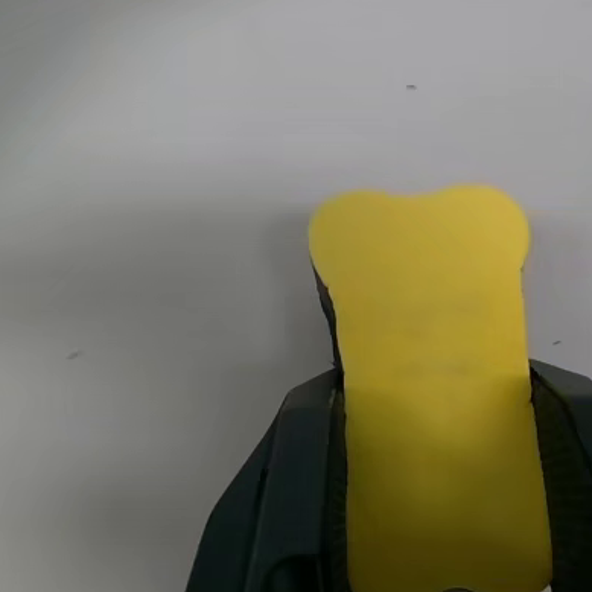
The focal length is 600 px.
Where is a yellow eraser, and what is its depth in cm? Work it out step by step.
Position in the image: (436, 350)
Edges: (416, 195), (443, 590)
Apparent span = √((443 − 416)² + (590 − 195)²) = 396 px
Actual span ≈ 6.1 cm
Distance from the camera = focal length × actual span ÷ apparent span = 600 × 6.1 ÷ 396 = 9.2 cm
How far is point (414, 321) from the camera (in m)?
0.091
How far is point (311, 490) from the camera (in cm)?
6.6
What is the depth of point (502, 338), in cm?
9.0
